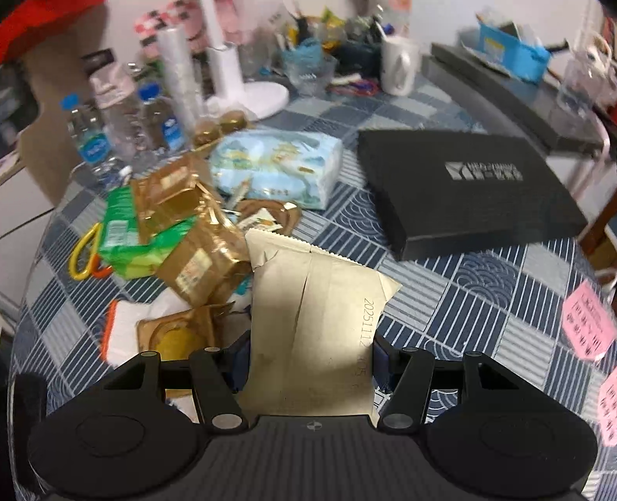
1. How much distance separates the camera from the blue tissue pack at (280,166)?
[a] 21.5 centimetres
[b] 14.2 centimetres
[c] 32.5 centimetres
[d] 9.4 centimetres
[c] 32.5 centimetres
2. How much distance separates the camera from the white mug at (399,67)?
[a] 286.5 centimetres
[b] 86.1 centimetres
[c] 157.1 centimetres
[d] 47.2 centimetres
[d] 47.2 centimetres
3. How much distance separates the camera from the green pack at (120,232)?
[a] 26.7 centimetres
[b] 52.9 centimetres
[a] 26.7 centimetres
4. How much distance separates the camera from the flat beige foil packet at (315,306)?
[a] 12.3 centimetres
[b] 7.9 centimetres
[a] 12.3 centimetres
5. How much distance separates the camera from point (98,277)?
[a] 18.4 centimetres
[b] 30.6 centimetres
[c] 84.7 centimetres
[d] 50.9 centimetres
[b] 30.6 centimetres
6. How much distance separates the camera from the black box at (463,189)?
[a] 127.4 centimetres
[b] 49.7 centimetres
[c] 79.6 centimetres
[d] 31.0 centimetres
[d] 31.0 centimetres
7. So how far away from us is point (163,305) in this picture?
[a] 124.8 centimetres
[b] 57.2 centimetres
[c] 12.0 centimetres
[d] 26.2 centimetres
[d] 26.2 centimetres
8. Point (384,316) and point (513,80): which is further from the camera?
[a] point (384,316)
[b] point (513,80)
[b] point (513,80)
